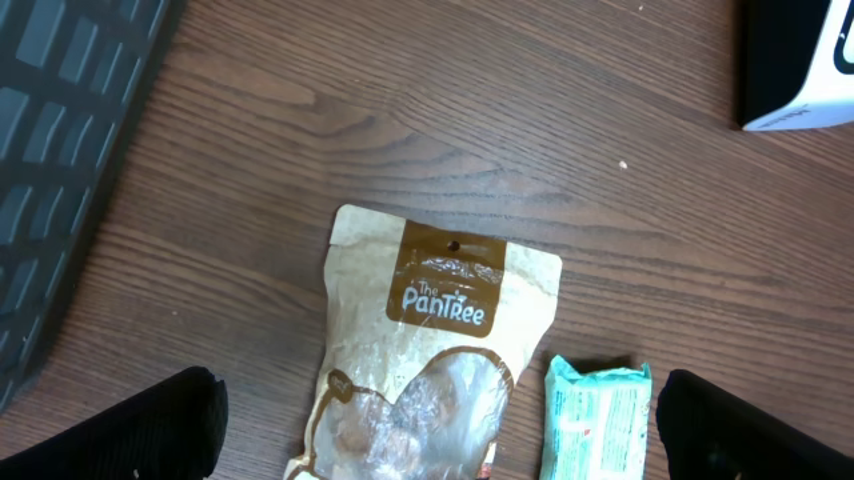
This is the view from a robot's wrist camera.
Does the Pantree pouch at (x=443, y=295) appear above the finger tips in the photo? Yes.
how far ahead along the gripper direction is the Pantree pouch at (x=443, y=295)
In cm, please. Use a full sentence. Counting only the direction the gripper points, the Pantree pouch at (x=443, y=295) is ahead of the jaw tips by 15.7 centimetres.
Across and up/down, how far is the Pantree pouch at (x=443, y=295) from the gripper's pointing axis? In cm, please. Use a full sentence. The in-plane displacement from the gripper axis to the Pantree pouch at (x=443, y=295) amounts to 1.0 centimetres to the right and 7.7 centimetres down.
